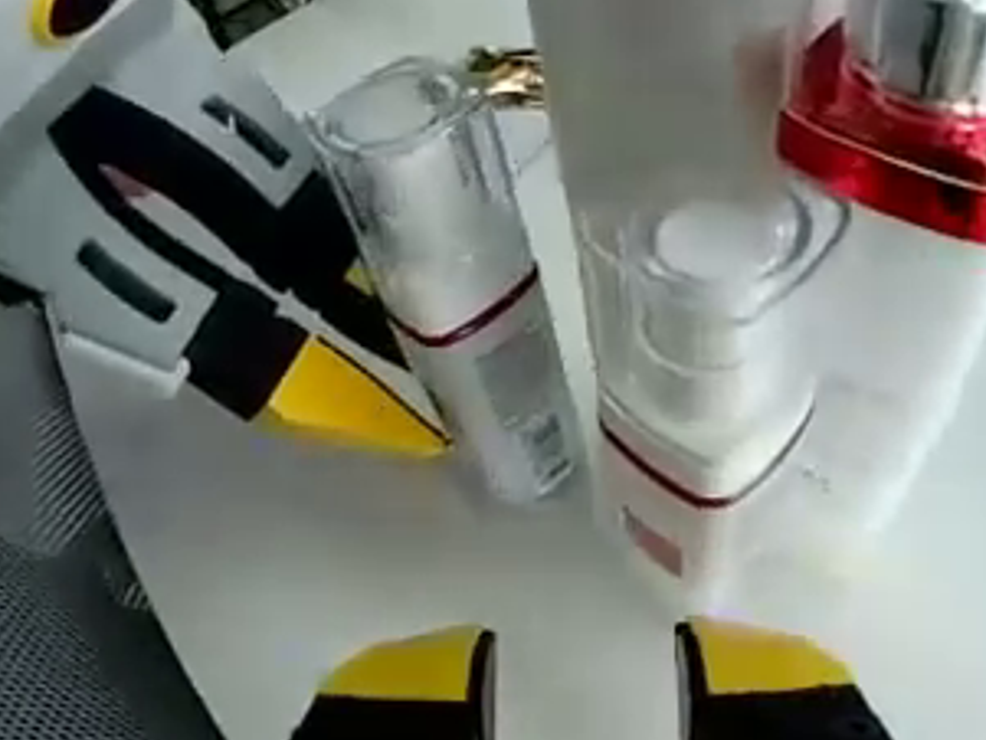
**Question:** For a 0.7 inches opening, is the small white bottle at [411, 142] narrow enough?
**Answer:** no

